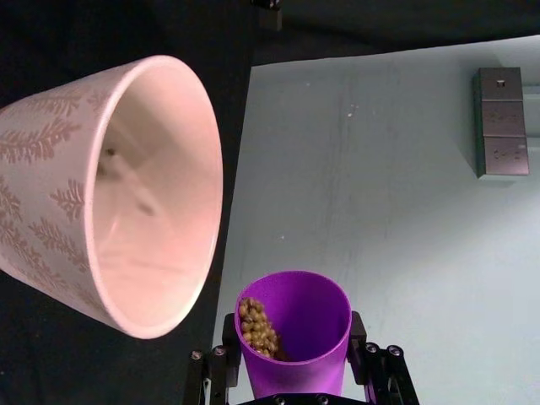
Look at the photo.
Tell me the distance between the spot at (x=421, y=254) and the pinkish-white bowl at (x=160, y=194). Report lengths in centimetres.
64.6 cm
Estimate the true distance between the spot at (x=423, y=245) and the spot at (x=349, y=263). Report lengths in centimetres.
16.5 cm
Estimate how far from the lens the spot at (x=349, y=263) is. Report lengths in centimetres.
73.4 cm
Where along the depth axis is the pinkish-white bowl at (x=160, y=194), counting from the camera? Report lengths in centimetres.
22.6 cm
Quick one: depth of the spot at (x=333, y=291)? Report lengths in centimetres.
15.7 cm
